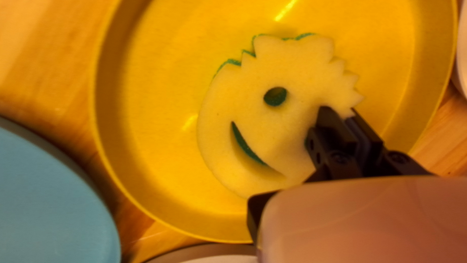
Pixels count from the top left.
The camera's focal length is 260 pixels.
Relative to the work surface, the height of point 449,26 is two centimetres.
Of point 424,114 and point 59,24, point 424,114 is higher.
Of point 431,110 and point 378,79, point 378,79 is lower.
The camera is seventeen centimetres above the work surface.
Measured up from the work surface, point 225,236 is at two centimetres.
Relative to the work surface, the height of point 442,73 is two centimetres.
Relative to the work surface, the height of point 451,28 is two centimetres.
